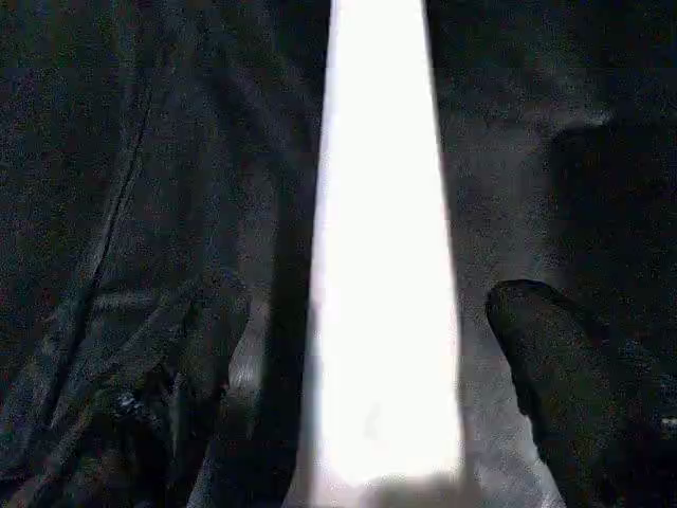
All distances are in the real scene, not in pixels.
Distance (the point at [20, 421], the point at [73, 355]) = 2 centimeters
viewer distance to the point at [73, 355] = 12 centimeters
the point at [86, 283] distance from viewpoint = 12 centimeters
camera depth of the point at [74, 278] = 12 centimeters
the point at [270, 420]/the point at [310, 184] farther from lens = the point at [310, 184]
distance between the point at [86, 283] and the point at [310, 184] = 7 centimeters
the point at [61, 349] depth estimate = 12 centimeters
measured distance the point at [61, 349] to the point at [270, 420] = 6 centimeters
